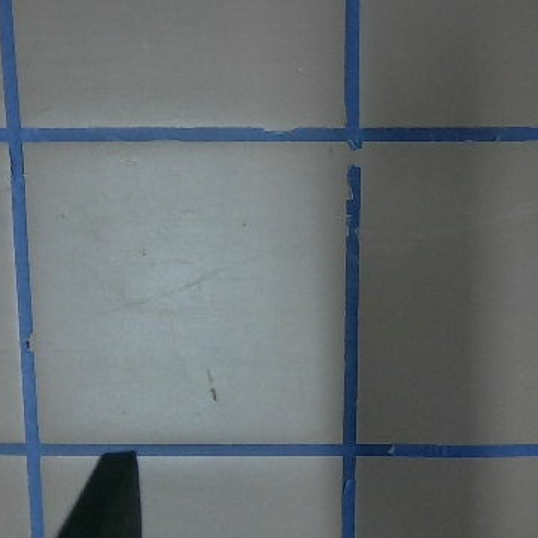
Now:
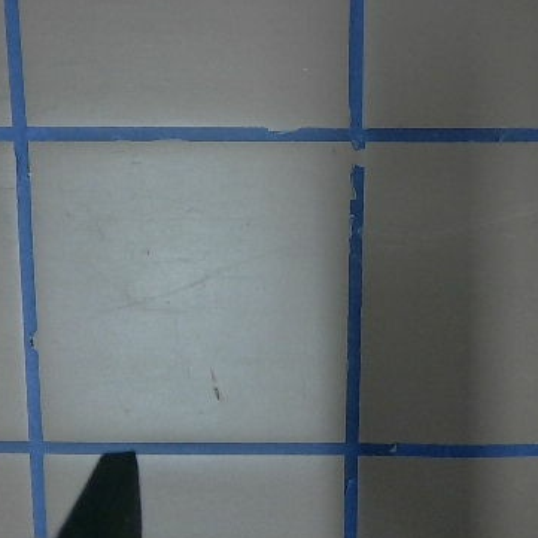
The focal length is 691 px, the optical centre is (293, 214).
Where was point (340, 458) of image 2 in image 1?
[338, 459]
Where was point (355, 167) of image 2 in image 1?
[351, 167]
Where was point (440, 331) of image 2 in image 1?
[437, 331]
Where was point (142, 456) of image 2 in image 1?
[141, 457]
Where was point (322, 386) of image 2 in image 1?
[319, 387]
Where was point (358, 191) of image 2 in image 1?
[354, 191]
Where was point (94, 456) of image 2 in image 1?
[92, 457]
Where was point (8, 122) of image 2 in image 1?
[2, 124]
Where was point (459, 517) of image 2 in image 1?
[458, 518]
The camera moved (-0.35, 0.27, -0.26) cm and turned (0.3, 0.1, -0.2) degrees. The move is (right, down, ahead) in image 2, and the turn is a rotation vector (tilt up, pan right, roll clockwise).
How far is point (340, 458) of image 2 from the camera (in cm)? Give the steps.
In image 1: (338, 459)
Lens distortion: small
With the camera's turn undone = (338, 459) rotated by (-0.3, -0.1, 0.2) degrees = (336, 463)
Disparity in y = 463 − 458 = 5 px, too small to triangulate
Depth by eye ≈ 53.1 cm
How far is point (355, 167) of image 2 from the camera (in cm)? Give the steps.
In image 1: (351, 167)
Lens distortion: small
With the camera's turn undone = (351, 167) rotated by (-0.3, -0.1, 0.2) degrees = (350, 171)
Disparity in x = 350 − 355 = -5 px, too small to triangulate
Depth by eye ≈ 49.7 cm
